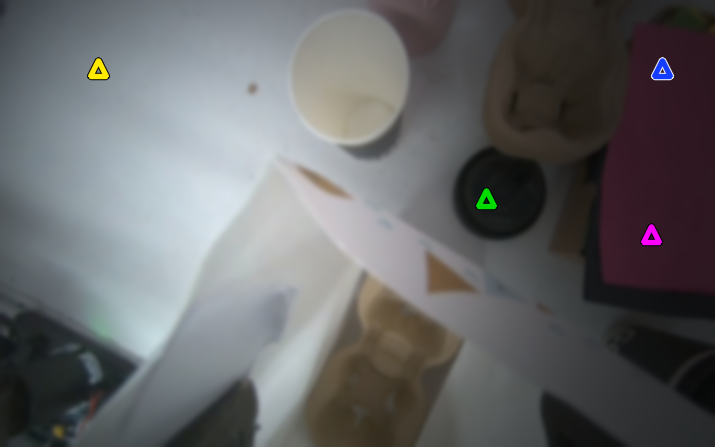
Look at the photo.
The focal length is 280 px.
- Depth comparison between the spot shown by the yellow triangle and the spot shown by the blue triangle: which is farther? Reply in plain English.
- The spot shown by the yellow triangle lies farther out.
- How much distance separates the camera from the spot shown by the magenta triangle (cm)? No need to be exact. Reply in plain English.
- 21cm from the camera.
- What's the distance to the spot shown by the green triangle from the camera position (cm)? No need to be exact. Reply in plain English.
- 27cm from the camera.
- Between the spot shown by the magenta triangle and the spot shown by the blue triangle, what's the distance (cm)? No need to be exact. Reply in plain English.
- ~13cm
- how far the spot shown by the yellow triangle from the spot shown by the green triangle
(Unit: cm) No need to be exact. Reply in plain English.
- It comes to 48cm.
